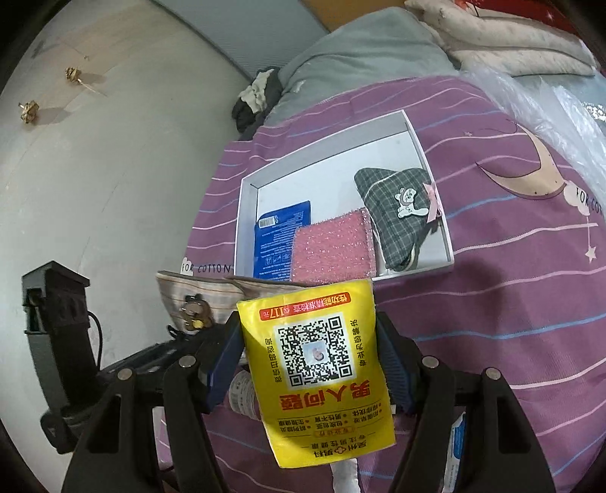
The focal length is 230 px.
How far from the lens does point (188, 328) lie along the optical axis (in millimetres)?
156

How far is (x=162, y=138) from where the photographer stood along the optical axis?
49.9 centimetres

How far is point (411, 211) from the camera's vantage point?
181 millimetres

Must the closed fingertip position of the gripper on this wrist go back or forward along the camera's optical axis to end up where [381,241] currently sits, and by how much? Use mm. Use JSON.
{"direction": "forward", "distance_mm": 65}

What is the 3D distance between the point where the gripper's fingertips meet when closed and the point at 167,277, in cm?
11.6

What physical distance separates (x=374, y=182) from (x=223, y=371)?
210mm

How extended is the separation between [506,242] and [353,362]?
172mm

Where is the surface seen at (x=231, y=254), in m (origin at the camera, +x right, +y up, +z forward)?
(-0.123, 0.000, 0.354)

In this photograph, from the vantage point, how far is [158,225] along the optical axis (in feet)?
1.592

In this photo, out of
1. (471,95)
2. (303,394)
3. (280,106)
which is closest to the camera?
(303,394)

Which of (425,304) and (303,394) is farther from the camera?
(425,304)

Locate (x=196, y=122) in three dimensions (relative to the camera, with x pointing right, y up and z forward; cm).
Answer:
(-36.5, 42.8, 59.9)

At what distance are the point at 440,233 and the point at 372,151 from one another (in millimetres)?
141

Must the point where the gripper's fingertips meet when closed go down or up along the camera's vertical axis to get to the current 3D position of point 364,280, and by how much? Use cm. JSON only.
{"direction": "up", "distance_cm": 2.4}

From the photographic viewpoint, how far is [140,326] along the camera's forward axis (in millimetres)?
404

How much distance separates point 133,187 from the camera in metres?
0.429

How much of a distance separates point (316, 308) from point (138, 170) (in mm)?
595

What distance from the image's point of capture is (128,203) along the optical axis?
0.418 metres

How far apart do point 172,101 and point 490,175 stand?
81.2 cm

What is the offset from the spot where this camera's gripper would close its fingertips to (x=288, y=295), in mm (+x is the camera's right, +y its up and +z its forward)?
(-10, 18, -24)

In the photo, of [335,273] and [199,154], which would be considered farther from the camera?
[199,154]

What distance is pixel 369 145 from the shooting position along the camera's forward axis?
27.7 cm

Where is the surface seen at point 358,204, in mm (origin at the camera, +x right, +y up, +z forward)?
(59, 59, 267)

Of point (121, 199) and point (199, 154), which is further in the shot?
point (199, 154)

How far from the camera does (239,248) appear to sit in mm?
320

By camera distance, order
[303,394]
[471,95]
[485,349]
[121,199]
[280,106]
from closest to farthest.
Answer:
[303,394], [485,349], [471,95], [121,199], [280,106]
